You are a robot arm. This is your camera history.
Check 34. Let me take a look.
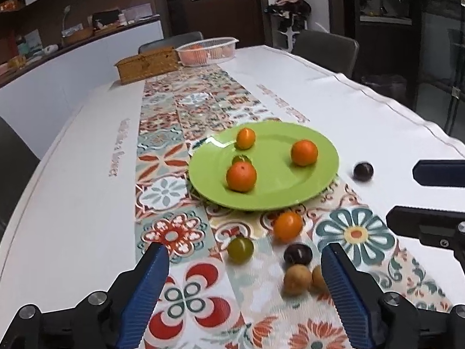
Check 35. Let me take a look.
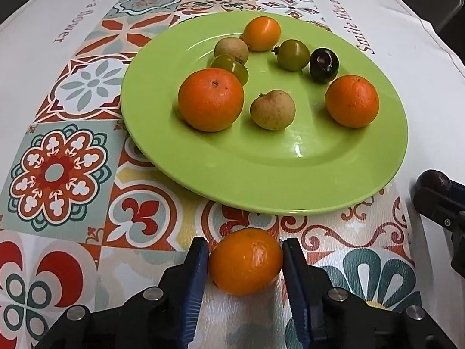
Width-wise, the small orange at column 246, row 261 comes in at 1.3 inches.
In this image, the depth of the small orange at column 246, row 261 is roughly 4.3 inches.
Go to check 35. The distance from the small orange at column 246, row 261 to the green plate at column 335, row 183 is 2.8 inches.
